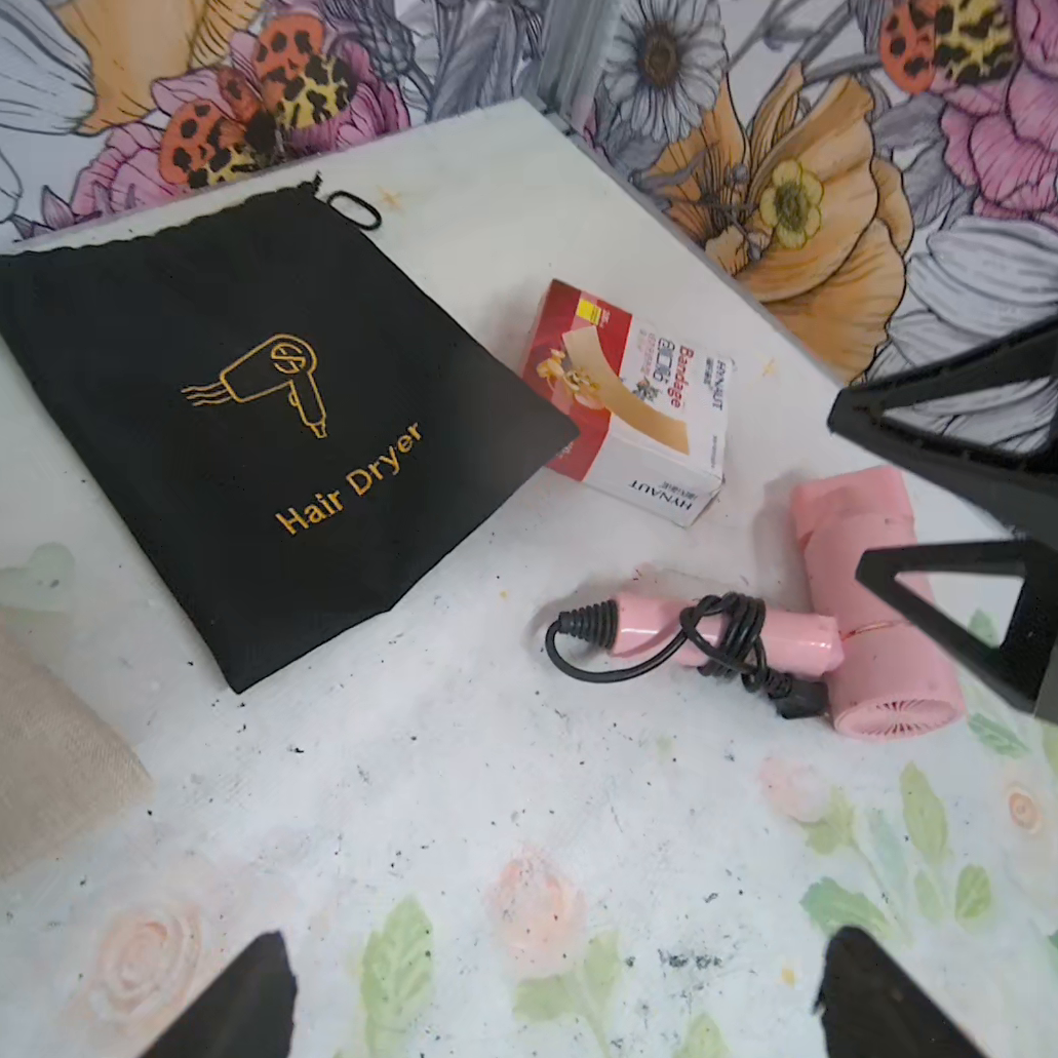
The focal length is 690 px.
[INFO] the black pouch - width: 20 centimetres
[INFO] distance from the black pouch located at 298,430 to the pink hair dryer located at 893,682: 34 centimetres
